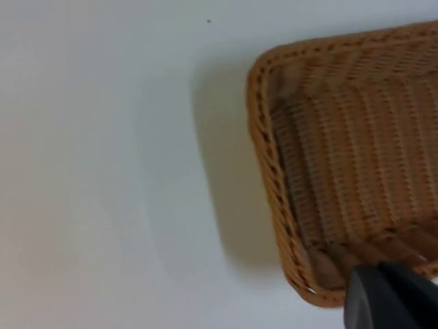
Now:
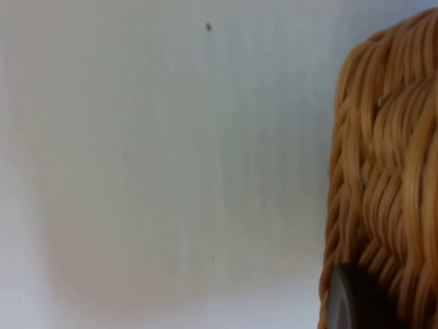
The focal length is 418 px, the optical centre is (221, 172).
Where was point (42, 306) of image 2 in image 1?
[152, 168]
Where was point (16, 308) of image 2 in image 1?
[140, 169]
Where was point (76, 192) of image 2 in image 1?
[161, 109]
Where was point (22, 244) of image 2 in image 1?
[139, 136]
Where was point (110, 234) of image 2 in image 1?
[180, 130]
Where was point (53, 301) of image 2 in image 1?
[157, 165]
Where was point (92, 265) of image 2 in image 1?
[174, 146]
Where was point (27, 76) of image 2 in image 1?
[131, 56]
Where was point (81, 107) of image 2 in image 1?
[157, 67]
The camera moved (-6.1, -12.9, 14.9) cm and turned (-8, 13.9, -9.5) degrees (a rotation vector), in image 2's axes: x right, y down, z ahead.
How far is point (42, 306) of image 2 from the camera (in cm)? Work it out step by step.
Match in image 1: (152, 168)
Lens distortion: small
Without the rotation = (152, 168) rotated by (8, -13.9, 9.5) degrees = (47, 85)
Disparity in y = 85 - 306 = -221 px
Pixels from centre = 85 - 172 = -87 px
Depth = (focal length · move down - pixels from centre · move ahead) / disparity = (418 · (-12.9) - (-87) · 14.9) / (-221) = (-5392.2 - (-1296.3)) / (-221) = -4095.9 / (-221) = 18.5 cm
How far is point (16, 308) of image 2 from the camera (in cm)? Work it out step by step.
Match in image 1: (140, 169)
Lens distortion: small
Without the rotation = (140, 169) rotated by (8, -13.9, 9.5) degrees = (33, 84)
Disparity in y = 84 - 308 = -224 px
Pixels from centre = 84 - 172 = -88 px
Depth = (focal length · move down - pixels from centre · move ahead) / disparity = (418 · (-12.9) - (-88) · 14.9) / (-224) = (-5392.2 - (-1311.2)) / (-224) = -4081 / (-224) = 18.2 cm
